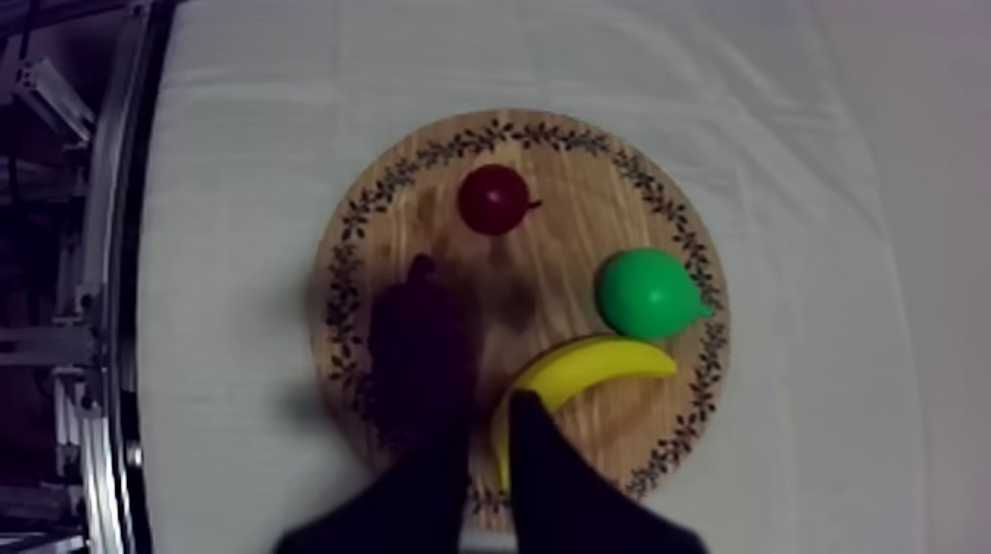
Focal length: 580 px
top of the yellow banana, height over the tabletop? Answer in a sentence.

It reaches 3.6 centimetres.

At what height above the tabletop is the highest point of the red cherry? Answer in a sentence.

Its top is 3.9 centimetres up.

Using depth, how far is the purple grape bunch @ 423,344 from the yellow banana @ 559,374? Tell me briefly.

Somewhere around 9.1 centimetres.

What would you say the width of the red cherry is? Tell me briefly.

4.8 centimetres wide.

